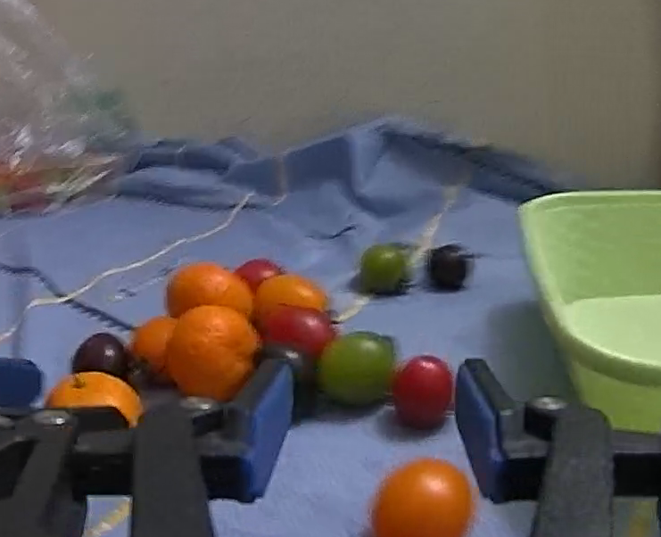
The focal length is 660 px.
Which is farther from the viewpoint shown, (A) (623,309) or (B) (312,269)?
(B) (312,269)

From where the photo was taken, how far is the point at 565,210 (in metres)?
0.304

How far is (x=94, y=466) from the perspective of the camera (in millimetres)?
85

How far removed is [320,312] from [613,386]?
133 millimetres

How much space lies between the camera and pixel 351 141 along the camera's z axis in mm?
482

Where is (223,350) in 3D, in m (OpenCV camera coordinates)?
(-0.040, 0.031, 0.247)

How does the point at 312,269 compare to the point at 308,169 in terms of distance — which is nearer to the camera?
the point at 312,269

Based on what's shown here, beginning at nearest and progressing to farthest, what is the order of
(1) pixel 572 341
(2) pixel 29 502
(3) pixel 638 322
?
(2) pixel 29 502, (1) pixel 572 341, (3) pixel 638 322

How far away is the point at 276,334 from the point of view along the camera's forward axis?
270 mm

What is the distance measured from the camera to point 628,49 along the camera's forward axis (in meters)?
0.405

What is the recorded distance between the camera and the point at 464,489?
0.570ft

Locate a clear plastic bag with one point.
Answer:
(4, 128)

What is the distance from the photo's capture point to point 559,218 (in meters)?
0.303

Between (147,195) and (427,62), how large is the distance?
250 millimetres

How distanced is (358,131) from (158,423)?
0.417m

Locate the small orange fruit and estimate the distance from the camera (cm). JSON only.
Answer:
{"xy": [423, 507], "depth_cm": 16.8}

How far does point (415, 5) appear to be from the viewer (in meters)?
0.460

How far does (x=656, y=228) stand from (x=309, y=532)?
222mm

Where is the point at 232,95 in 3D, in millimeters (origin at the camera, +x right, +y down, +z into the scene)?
(-86, -149, 559)
